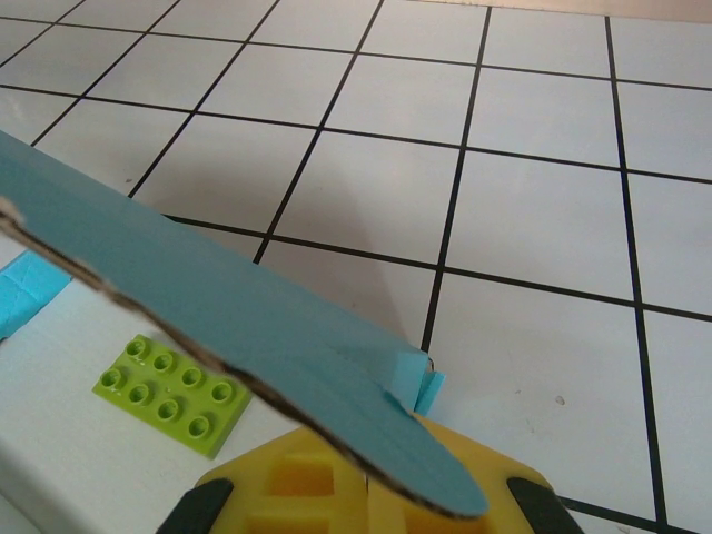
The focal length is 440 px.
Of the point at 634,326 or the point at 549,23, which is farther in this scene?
the point at 549,23

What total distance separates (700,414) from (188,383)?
22.4cm

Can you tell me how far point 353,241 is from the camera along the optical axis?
0.822 feet

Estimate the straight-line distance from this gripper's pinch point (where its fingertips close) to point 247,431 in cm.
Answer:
11.7

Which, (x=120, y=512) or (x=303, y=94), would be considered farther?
(x=303, y=94)

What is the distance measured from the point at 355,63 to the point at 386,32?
0.05 m

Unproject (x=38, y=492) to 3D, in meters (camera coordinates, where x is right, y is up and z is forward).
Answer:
(-0.133, -0.092, 0.182)

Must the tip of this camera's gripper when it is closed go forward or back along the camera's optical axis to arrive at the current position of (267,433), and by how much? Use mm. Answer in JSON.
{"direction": "forward", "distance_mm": 98}

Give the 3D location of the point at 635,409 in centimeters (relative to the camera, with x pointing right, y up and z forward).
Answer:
(12.2, -6.0, 19.0)

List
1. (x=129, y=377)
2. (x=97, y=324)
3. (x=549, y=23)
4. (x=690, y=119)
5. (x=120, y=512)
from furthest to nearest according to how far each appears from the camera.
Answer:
(x=549, y=23) > (x=690, y=119) > (x=97, y=324) > (x=129, y=377) > (x=120, y=512)

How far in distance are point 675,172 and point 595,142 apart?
0.164ft

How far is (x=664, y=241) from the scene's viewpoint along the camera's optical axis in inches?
9.47

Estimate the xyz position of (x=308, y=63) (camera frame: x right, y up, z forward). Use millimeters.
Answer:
(-38, 170, 357)

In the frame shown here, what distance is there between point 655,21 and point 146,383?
1.540 feet

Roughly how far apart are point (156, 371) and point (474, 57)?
1.068 ft

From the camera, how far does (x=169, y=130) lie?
316 millimetres

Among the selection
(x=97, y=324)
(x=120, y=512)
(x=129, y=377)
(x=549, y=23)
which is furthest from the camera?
(x=549, y=23)

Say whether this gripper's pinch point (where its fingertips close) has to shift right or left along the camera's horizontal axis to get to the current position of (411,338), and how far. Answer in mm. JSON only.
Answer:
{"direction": "right", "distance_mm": 25}

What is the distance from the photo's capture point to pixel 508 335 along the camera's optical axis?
0.699ft

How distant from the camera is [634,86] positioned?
0.32 metres

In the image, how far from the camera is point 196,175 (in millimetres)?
288

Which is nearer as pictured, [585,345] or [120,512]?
[120,512]

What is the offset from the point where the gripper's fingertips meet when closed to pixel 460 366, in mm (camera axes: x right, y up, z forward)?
(47, -10, 112)

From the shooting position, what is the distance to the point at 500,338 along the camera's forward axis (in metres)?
0.21

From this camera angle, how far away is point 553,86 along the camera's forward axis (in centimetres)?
32.5

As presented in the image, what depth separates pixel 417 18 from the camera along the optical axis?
390mm
